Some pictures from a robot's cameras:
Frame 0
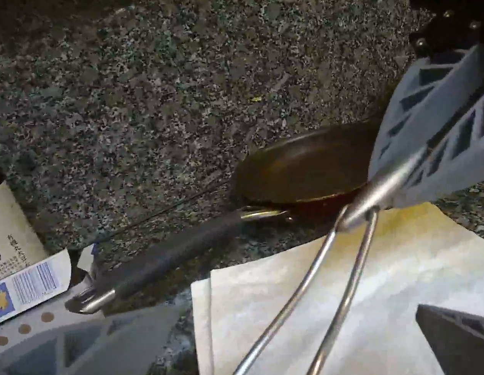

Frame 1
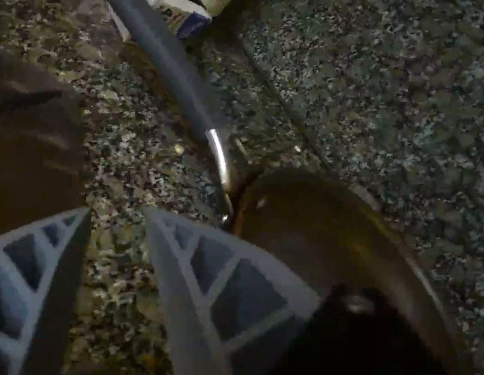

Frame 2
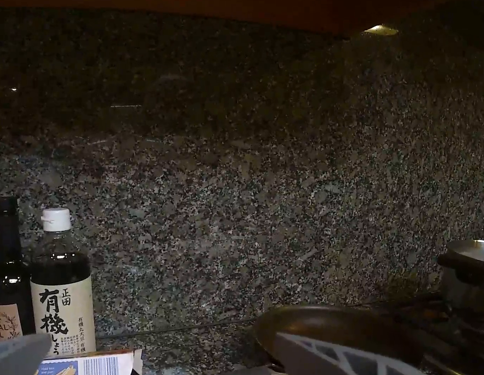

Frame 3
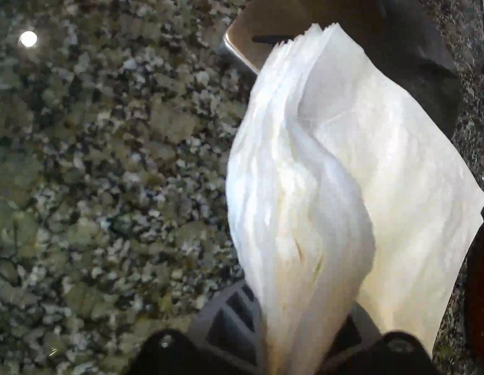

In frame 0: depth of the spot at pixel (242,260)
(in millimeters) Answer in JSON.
{"answer_mm": 343}
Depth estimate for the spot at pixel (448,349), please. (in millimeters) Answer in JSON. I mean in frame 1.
{"answer_mm": 324}
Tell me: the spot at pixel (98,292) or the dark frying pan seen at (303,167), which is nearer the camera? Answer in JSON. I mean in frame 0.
{"answer": "spot at pixel (98,292)"}
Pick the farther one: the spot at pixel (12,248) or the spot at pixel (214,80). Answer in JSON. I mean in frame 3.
{"answer": "spot at pixel (214,80)"}
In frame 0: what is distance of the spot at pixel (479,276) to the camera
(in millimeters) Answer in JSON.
{"answer_mm": 170}
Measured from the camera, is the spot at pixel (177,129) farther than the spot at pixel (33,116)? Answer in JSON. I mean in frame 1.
{"answer": true}
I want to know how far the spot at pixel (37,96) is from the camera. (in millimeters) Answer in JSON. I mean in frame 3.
{"answer_mm": 121}
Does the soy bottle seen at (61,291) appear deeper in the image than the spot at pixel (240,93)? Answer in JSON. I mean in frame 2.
{"answer": false}
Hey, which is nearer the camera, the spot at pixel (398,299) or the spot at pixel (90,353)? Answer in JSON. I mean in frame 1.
{"answer": "spot at pixel (90,353)"}
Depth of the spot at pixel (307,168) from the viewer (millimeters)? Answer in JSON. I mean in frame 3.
{"answer_mm": 103}
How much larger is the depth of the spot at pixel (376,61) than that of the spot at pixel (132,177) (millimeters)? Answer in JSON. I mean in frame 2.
{"answer_mm": 168}
